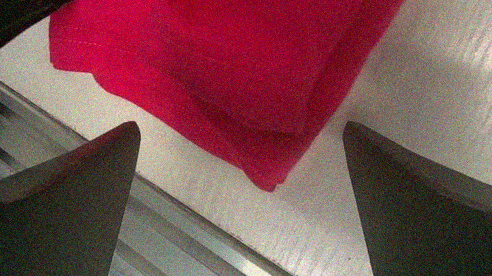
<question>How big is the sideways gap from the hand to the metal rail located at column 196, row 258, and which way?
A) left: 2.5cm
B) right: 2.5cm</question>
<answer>A) left: 2.5cm</answer>
